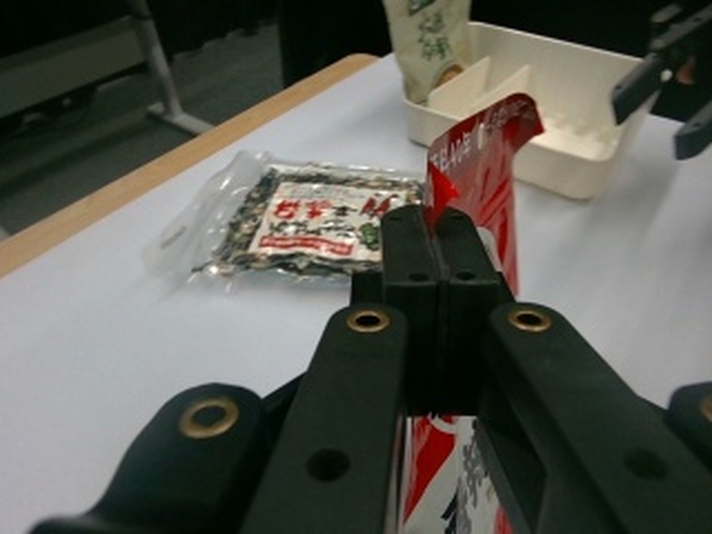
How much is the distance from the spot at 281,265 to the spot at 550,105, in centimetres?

around 36.6 centimetres

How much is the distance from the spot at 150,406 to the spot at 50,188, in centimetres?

around 164.3 centimetres

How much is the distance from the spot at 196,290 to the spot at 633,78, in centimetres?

around 33.8 centimetres

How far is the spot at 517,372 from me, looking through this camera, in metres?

around 0.066 metres

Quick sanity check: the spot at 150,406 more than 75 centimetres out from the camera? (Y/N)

N

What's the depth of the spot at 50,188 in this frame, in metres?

around 1.661 metres

